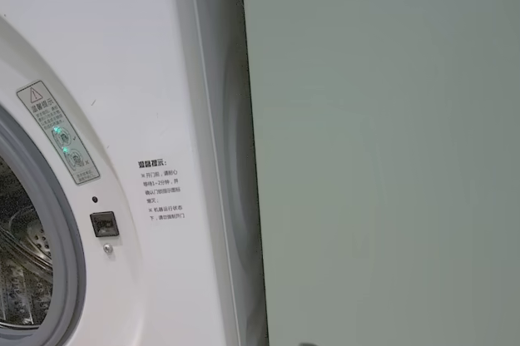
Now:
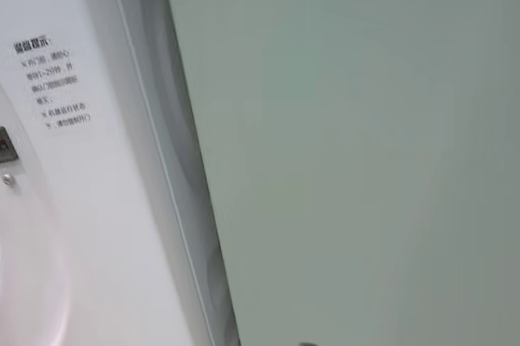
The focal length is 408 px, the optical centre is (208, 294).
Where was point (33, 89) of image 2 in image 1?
[146, 192]
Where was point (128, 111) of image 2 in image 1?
[212, 213]
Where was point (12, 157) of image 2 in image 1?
[114, 233]
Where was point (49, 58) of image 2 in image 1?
[162, 174]
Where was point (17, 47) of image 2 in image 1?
[140, 164]
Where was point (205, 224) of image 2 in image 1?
[255, 297]
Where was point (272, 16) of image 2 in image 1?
[326, 163]
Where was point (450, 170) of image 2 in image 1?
[451, 278]
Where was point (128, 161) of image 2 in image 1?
[206, 248]
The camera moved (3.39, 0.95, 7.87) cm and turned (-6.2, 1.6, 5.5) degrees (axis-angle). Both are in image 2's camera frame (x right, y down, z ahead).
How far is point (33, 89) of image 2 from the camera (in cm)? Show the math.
In image 1: (146, 192)
Lens distortion: small
Without the rotation = (146, 192) rotated by (6.2, -1.6, -5.5) degrees = (120, 150)
Shift in x = 120 - 33 = 87 px
Pixels from centre = 120 - 208 = -88 px
Depth = (focal length * move right - pixels from centre * move ahead) / shift = (408 * 3.39 - (-88) * 7.87) / 87 = (1383.12 - (-692.56)) / 87 = 2075.68 / 87 = 23.9 cm
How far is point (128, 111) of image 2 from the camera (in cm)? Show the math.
In image 1: (212, 213)
Lens distortion: small
Without the rotation = (212, 213) rotated by (6.2, -1.6, -5.5) degrees = (190, 166)
Shift in x = 190 - 128 = 62 px
Pixels from centre = 190 - 208 = -18 px
Depth = (focal length * move right - pixels from centre * move ahead) / shift = (408 * 3.39 - (-18) * 7.87) / 62 = (1383.12 - (-141.66)) / 62 = 1524.78 / 62 = 24.6 cm
